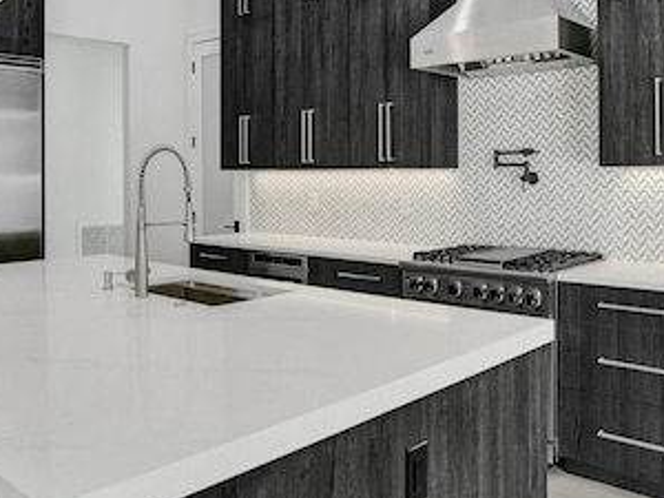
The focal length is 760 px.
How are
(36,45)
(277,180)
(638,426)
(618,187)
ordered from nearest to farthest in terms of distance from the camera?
1. (638,426)
2. (618,187)
3. (36,45)
4. (277,180)

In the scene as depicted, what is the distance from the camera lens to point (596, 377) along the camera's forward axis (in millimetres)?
3174

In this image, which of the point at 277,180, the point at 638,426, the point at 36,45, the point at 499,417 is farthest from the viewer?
the point at 277,180

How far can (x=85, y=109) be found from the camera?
5.74 m

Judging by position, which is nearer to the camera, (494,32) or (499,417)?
(499,417)

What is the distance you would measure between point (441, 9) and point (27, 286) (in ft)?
8.44

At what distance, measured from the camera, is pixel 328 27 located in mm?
4395

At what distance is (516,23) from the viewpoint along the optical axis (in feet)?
10.6

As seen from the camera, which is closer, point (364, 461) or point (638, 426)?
point (364, 461)

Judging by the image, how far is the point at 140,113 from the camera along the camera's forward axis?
578 cm

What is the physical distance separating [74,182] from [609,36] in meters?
3.97

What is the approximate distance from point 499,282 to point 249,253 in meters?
1.78

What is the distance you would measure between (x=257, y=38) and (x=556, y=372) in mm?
2853

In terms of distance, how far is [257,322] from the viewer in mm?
1977

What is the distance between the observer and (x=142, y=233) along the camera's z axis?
2308 mm

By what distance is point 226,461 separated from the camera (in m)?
1.13

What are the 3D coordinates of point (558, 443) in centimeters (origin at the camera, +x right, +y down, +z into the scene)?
(97, 82, 335)

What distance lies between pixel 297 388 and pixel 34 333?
2.65 ft

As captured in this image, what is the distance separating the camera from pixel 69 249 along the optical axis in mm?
5640

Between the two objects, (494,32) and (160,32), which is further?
(160,32)

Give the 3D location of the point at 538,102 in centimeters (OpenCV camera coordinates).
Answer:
(106, -75, 385)

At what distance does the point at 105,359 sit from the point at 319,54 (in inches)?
126

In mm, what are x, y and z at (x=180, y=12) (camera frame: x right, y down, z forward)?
(-1217, -1909, 5988)
